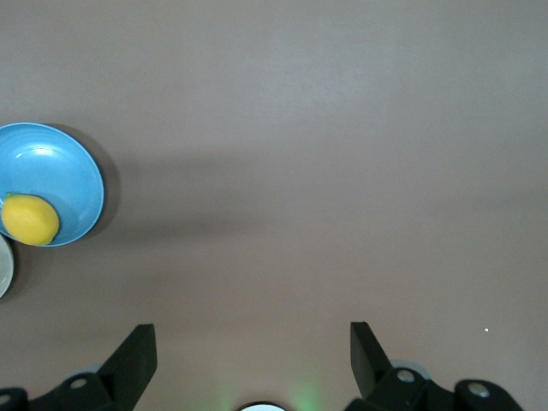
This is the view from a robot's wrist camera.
Which is nearer to us in this shot, the blue plate at pixel x=54, y=168 or the spot at x=503, y=319?
[A] the spot at x=503, y=319
[B] the blue plate at pixel x=54, y=168
[B] the blue plate at pixel x=54, y=168
Find the depth of the lemon at pixel x=30, y=218.
[A] 0.918 m
[B] 0.488 m
[C] 1.728 m
[D] 3.252 m
[B] 0.488 m
Estimate how far from the lens the spot at x=204, y=314 is.
[A] 0.287 m
[B] 0.612 m
[C] 1.305 m
[B] 0.612 m
The spot at x=506, y=272: more than 0.9 m from the lens or not?
[A] Yes
[B] No
[B] No
What distance is the spot at x=132, y=90 from the camera at?
[A] 0.255 m
[B] 1.013 m
[C] 0.128 m
[D] 0.509 m
[D] 0.509 m
what depth is the spot at x=296, y=334 at
[A] 0.922 m
[B] 0.635 m
[B] 0.635 m
What's the spatial distance between the spot at x=503, y=319 and the blue plate at pixel x=54, y=168?
[A] 0.869 m
[B] 6.083 m
[C] 1.662 m
[D] 3.180 m
[A] 0.869 m
